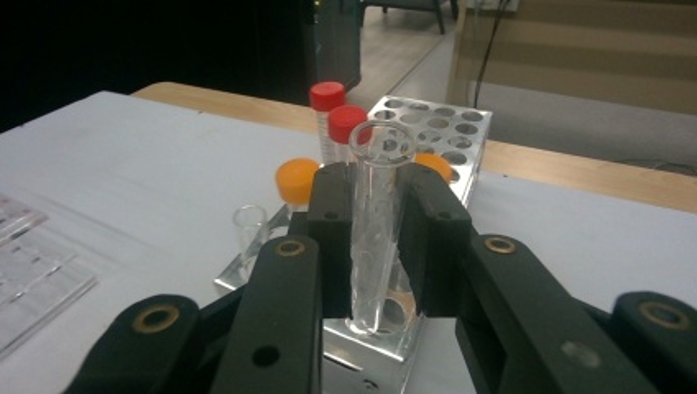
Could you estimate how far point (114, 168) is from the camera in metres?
0.391

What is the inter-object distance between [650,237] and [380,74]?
2.280 metres

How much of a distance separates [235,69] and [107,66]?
47.9 cm

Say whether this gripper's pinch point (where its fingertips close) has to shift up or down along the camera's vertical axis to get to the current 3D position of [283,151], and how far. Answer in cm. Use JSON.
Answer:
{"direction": "up", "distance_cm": 6.1}

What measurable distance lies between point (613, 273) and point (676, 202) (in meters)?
0.160

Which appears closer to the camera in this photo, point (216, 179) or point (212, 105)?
point (216, 179)

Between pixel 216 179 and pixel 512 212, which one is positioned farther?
pixel 216 179

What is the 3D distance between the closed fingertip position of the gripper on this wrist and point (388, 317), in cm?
6.8

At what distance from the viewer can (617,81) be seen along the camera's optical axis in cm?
117.9

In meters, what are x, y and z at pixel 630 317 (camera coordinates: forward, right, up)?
(0.057, 0.046, -0.019)

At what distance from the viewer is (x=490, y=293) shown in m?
0.064

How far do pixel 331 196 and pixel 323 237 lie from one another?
0.51 inches

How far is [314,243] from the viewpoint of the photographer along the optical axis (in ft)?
0.245

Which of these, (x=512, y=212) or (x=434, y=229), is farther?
(x=512, y=212)

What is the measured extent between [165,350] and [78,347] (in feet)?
0.807

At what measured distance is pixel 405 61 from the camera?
8.540 ft

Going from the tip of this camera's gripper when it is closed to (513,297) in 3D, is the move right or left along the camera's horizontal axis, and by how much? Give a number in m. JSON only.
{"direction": "right", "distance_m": 0.018}

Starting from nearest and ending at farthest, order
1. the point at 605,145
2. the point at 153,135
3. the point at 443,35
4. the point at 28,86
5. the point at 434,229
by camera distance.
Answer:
the point at 434,229
the point at 153,135
the point at 28,86
the point at 605,145
the point at 443,35

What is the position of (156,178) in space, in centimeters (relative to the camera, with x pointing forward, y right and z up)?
(37.5, -20.1, 2.1)

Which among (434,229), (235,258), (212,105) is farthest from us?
(212,105)

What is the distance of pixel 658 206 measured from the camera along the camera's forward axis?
0.348 metres

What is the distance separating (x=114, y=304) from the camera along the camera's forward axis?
25.7 centimetres

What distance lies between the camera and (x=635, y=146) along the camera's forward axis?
1627 mm

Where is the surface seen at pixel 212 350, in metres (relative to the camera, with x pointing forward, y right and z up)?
(0.064, -0.024, -0.027)

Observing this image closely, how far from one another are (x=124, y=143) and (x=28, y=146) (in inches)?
4.57

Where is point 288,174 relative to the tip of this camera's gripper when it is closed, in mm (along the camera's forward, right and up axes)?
(43, -35, 18)

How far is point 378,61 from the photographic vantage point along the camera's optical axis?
8.552ft
